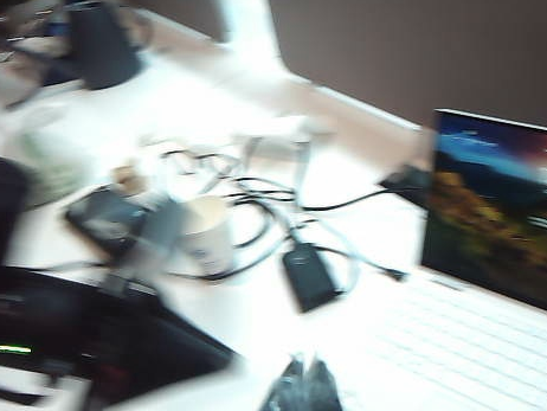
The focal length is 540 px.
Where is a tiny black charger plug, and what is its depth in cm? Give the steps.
Location: (311, 282)
Endpoints: (289, 283), (324, 266)
Size in the image = sqrt((324 - 289)**2 + (283 - 266)**2) = 39 px
Physical size ~ 4.7 cm
Depth = focal length * physical size / size in the image = 540 * 4.7 / 39 = 65.1 cm
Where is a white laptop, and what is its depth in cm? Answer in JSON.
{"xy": [545, 321], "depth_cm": 57.5}
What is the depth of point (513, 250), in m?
0.590
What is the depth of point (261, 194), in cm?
82.9
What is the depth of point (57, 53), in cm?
129.3
